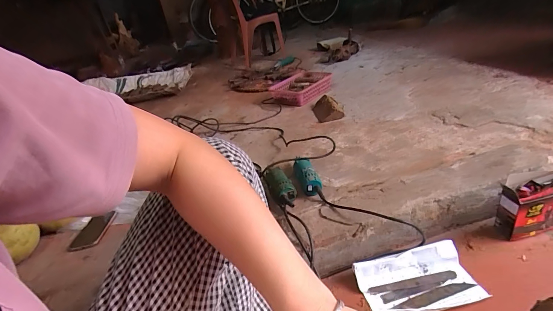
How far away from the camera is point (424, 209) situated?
2.207ft

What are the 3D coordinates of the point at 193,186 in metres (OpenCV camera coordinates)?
(-0.079, 0.030, 0.282)

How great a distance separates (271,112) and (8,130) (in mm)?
1447

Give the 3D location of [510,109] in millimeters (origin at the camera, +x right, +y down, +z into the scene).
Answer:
(974, -194, 1239)

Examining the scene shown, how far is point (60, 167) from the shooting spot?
0.637 ft

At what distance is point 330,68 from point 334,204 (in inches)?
72.97

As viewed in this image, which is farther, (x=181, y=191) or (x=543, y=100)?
(x=543, y=100)

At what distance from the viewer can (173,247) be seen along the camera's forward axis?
0.33 m

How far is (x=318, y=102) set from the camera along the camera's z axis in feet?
4.97

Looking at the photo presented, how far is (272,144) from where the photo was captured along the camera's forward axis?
116.9cm

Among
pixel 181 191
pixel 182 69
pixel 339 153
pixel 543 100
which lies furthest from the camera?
pixel 182 69

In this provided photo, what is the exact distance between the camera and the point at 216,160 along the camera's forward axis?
306 millimetres

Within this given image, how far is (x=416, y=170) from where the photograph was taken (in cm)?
80.8

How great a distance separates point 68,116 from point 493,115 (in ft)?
4.54

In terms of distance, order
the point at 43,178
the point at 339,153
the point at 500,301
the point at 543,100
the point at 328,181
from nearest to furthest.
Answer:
the point at 43,178
the point at 500,301
the point at 328,181
the point at 339,153
the point at 543,100

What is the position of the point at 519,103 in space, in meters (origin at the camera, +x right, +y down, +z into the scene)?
(1.057, -0.225, 1.292)

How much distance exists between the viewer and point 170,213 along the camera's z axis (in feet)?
1.16

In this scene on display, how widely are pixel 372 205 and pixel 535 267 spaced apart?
1.077 ft

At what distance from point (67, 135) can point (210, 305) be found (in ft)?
0.77

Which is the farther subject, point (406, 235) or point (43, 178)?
point (406, 235)

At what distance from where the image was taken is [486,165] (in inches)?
29.86

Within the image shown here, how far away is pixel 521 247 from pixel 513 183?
0.14 meters

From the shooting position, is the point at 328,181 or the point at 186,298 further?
the point at 328,181
